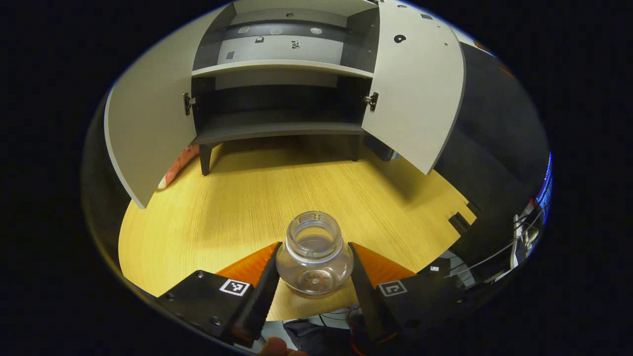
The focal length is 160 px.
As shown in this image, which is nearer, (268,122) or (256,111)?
(268,122)

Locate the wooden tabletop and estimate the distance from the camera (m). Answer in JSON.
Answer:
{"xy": [247, 198], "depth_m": 0.316}

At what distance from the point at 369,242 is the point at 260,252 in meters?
0.21

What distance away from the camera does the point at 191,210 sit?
26.3 cm

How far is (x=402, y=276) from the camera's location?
0.257ft

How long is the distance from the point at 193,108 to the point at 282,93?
34.1 cm

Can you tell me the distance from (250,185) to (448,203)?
556 mm

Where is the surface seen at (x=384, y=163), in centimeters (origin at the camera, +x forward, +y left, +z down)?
(47.6, -21.9, -6.1)

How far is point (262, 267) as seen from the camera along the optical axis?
0.325ft

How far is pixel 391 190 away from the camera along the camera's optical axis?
0.38m

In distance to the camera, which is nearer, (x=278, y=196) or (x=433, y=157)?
(x=433, y=157)

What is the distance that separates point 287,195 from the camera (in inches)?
13.14

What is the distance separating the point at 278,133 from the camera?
321mm

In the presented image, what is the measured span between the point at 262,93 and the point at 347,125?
0.34m

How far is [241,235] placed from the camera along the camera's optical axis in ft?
0.80

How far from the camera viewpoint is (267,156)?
1.466ft

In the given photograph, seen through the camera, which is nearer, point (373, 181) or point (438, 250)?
point (438, 250)

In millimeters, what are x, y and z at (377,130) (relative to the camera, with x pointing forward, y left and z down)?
(332, -143, -131)
